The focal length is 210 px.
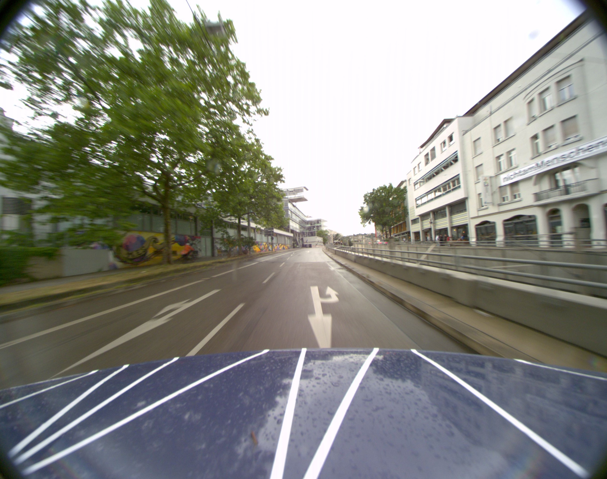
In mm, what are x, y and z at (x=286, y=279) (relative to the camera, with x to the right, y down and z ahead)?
(-851, 1739, 9905)

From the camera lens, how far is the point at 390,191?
6050cm

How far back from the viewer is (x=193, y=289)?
8.63 metres

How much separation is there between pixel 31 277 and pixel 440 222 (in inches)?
1840

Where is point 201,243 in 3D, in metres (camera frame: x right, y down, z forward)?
(-12.34, 0.14, 25.58)

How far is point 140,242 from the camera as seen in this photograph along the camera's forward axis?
18.0 metres

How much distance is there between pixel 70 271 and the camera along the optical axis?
13.7 m

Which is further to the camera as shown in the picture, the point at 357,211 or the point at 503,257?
the point at 357,211

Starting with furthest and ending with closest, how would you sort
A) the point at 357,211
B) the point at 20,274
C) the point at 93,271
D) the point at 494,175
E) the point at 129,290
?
1. the point at 357,211
2. the point at 494,175
3. the point at 93,271
4. the point at 20,274
5. the point at 129,290

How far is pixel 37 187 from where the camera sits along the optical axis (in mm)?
9363

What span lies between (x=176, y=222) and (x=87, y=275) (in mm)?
8989

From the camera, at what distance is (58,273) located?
13.1m

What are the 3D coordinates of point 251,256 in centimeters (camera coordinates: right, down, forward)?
(-598, 170, 2393)

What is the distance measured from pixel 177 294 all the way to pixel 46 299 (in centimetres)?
339

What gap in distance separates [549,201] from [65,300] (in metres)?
31.9

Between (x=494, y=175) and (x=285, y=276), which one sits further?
(x=494, y=175)

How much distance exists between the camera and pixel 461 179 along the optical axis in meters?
29.2

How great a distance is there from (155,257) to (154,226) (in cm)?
297

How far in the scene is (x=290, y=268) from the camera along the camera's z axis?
14074 mm

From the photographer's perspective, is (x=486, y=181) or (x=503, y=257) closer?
(x=503, y=257)

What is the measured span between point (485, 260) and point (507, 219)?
1549 centimetres

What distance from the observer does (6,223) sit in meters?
13.0

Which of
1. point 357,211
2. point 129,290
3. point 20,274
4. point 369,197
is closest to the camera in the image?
point 129,290
